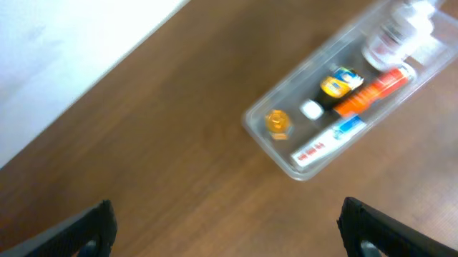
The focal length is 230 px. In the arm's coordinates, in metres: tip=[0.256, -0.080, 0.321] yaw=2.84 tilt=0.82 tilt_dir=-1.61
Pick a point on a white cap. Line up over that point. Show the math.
White cap: pixel (312, 110)
Spot straight below the gripper: (279, 209)
Offset right in the picture: about 0.067 m
Offset up in the picture: about 0.165 m
Picture right, in the arm's axes = (cos(yaw), sin(yaw)) = (cos(2.84), sin(2.84)) = (-0.955, 0.297)
Picture up, in the arm's axes = (-sin(yaw), cos(yaw)) = (-0.297, -0.955)
Move = offset right * picture right + offset up * picture up = 0.067 * (-0.955, 0.297) + 0.165 * (-0.297, -0.955) = (-0.113, -0.138) m
Goal = tip + move = (0.256, -0.080) + (-0.113, -0.138) = (0.143, -0.218) m
Distance to move = sqrt((-0.113)^2 + (-0.138)^2) = 0.178 m
Lined up before moving (within 0.02 m)? 0.178 >= 0.02, so no
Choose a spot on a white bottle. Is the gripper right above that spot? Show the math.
White bottle: pixel (401, 35)
Spot straight below the gripper: (279, 209)
Offset right in the picture: about 0.204 m
Offset up in the picture: about 0.254 m
Picture right, in the arm's axes = (cos(yaw), sin(yaw)) = (cos(2.84), sin(2.84)) = (-0.955, 0.297)
Picture up, in the arm's axes = (-sin(yaw), cos(yaw)) = (-0.297, -0.955)
Move = offset right * picture right + offset up * picture up = 0.204 * (-0.955, 0.297) + 0.254 * (-0.297, -0.955) = (-0.270, -0.182) m
Goal = tip + move = (0.256, -0.080) + (-0.270, -0.182) = (-0.014, -0.262) m
Distance to move = sqrt((-0.270)^2 + (-0.182)^2) = 0.326 m
Lined up (within 0.02 m)? 0.326 >= 0.02, so no
